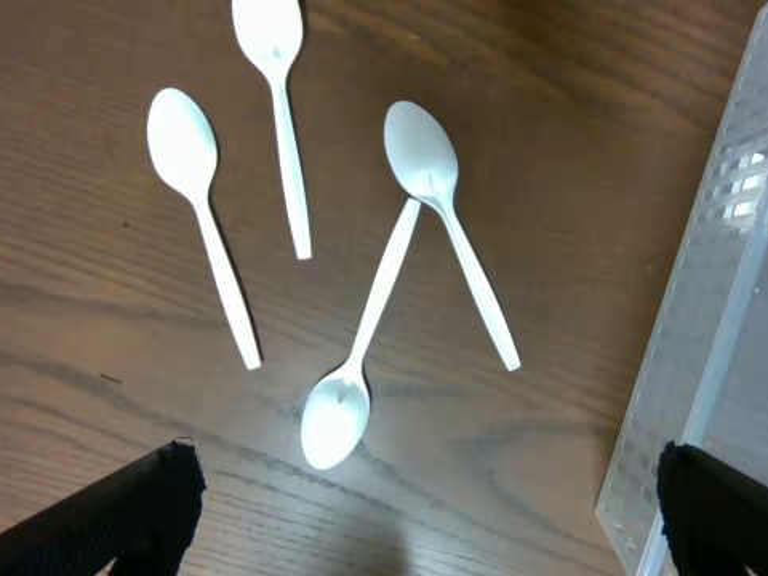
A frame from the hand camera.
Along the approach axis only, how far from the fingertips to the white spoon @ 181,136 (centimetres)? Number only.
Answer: 23.1
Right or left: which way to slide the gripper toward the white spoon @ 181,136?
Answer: left
